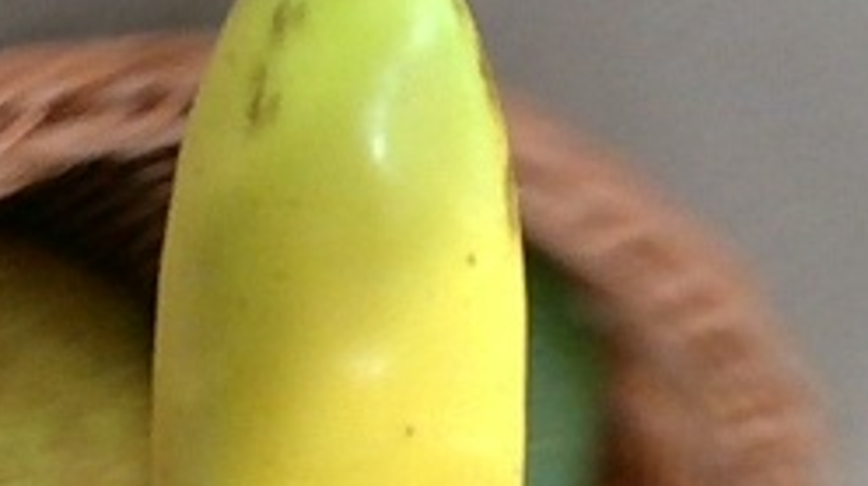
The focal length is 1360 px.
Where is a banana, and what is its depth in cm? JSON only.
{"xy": [341, 267], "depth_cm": 12.9}
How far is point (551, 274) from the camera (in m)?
0.25
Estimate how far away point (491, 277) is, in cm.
13.4
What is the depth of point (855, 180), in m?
0.31
